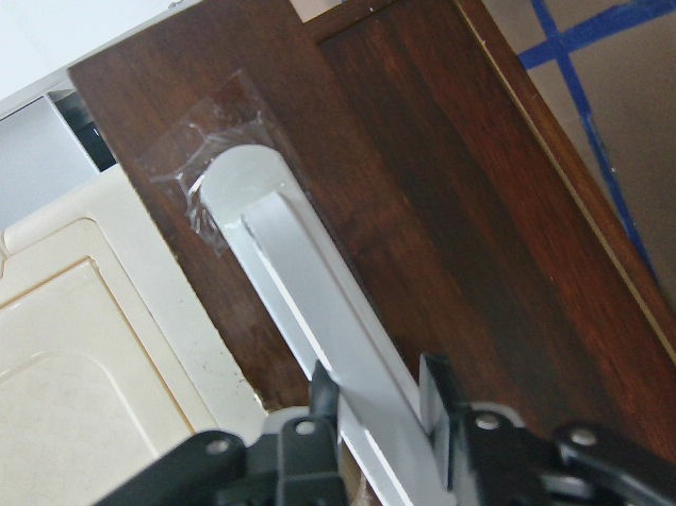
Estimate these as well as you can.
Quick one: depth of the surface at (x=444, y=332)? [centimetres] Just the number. 17.2
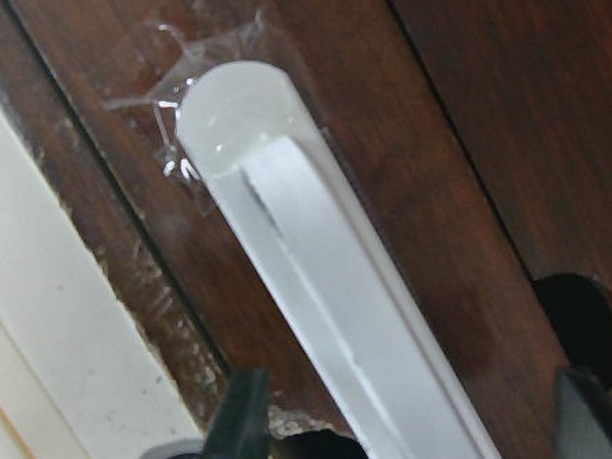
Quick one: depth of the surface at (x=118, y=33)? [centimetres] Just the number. 15.5
